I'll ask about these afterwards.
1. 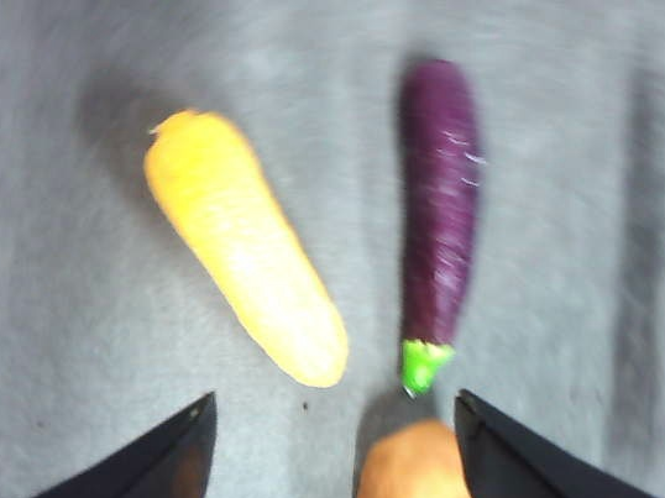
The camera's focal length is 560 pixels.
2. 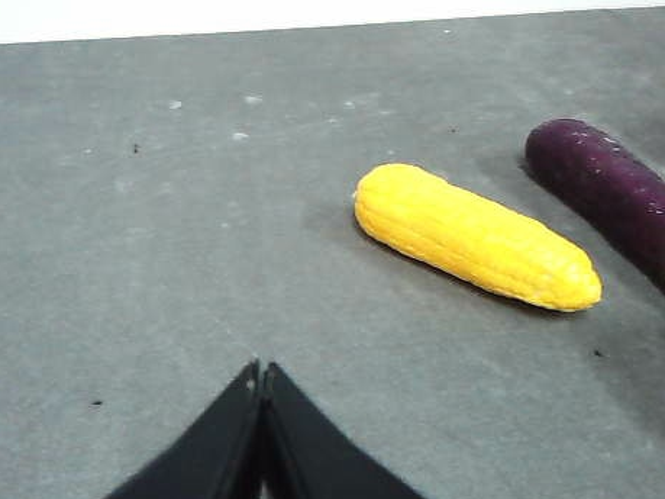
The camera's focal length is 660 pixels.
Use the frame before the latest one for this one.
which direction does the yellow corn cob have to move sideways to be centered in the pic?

Right

